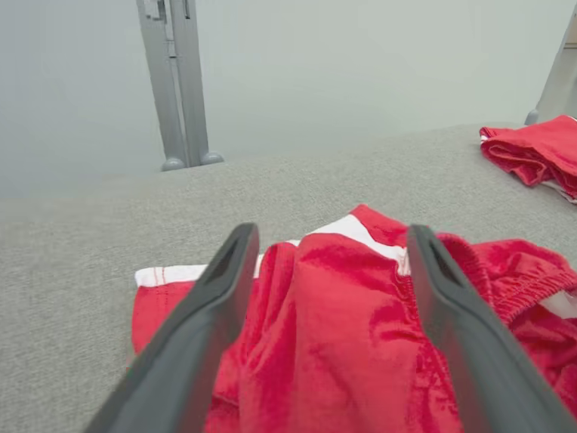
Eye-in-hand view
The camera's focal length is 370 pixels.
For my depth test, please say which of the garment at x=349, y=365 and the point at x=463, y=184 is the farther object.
point at x=463, y=184
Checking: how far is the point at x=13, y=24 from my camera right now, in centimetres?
50.1
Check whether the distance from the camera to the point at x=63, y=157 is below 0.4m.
No
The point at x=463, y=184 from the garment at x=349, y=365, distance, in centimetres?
29.5
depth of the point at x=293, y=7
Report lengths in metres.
0.619
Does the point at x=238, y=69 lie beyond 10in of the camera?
Yes
